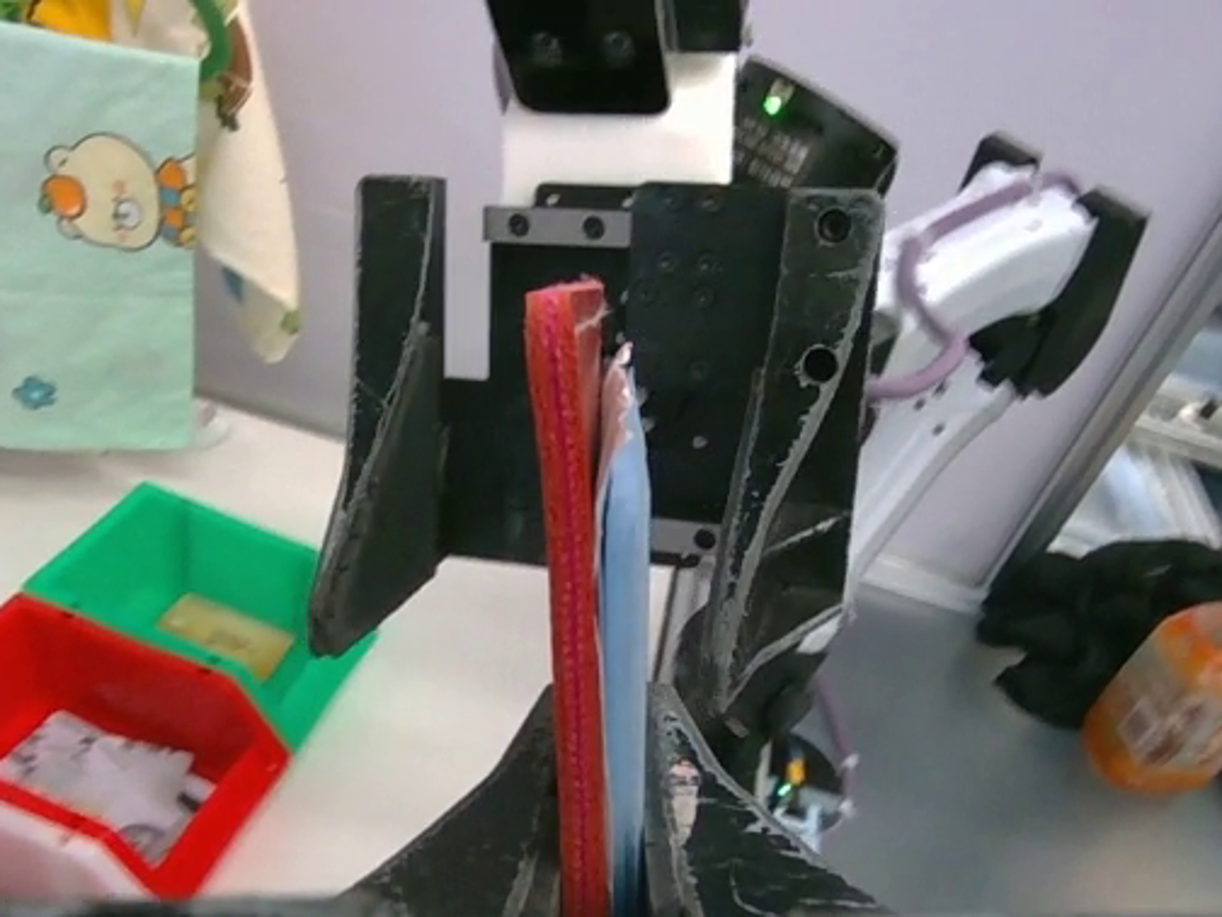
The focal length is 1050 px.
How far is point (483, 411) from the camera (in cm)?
27.7
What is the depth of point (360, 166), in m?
0.829
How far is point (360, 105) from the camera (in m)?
0.798
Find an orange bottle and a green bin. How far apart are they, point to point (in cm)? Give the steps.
Orange bottle: at (1194, 697), depth ~ 76.1 cm
Green bin: at (166, 549), depth ~ 70.8 cm
Offset in the image plane ~ 73.4 cm
Depth offset = 76.1 - 70.8 = 5.3 cm
Straight-line distance = sqrt(offset in the image plane**2 + depth offset**2) = sqrt(73.4**2 + 5.3**2) = 73.6 cm
